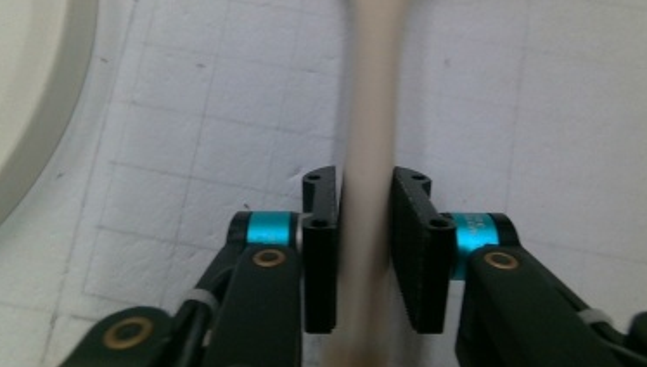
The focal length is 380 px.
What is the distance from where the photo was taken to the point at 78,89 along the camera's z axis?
0.118 metres

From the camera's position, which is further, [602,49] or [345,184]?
[602,49]

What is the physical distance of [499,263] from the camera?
64 millimetres

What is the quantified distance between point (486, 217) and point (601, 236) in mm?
62

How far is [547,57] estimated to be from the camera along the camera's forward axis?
11.7 cm

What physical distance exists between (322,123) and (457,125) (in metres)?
0.042

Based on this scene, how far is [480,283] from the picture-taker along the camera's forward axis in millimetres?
61

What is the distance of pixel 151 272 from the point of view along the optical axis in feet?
0.370

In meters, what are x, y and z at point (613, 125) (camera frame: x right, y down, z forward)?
(0.090, -0.018, 0.114)

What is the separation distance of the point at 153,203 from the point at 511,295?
0.100 m

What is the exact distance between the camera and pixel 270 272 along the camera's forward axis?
0.062 m

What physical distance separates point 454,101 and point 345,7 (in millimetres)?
46

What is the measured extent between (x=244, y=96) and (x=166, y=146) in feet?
0.094

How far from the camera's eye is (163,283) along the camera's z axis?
0.369 feet

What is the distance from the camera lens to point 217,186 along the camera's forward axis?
11.5cm

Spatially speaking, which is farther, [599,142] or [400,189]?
[599,142]

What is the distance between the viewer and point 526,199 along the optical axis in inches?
4.42

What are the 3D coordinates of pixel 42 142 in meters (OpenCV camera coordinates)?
(-0.085, -0.012, 0.113)

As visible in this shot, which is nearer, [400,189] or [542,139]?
[400,189]

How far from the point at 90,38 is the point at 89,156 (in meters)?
0.038

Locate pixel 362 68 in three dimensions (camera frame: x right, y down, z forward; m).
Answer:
(0.011, -0.032, 0.103)
